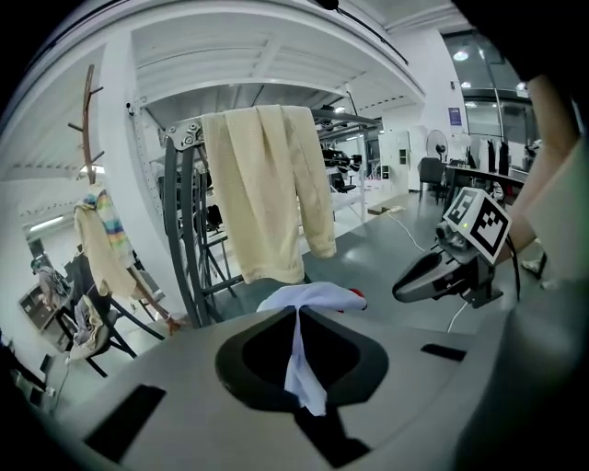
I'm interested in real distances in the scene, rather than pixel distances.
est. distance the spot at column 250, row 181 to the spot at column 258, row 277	21 centimetres
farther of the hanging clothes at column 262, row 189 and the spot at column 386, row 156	the spot at column 386, row 156
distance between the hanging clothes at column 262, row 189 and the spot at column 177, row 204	17 centimetres
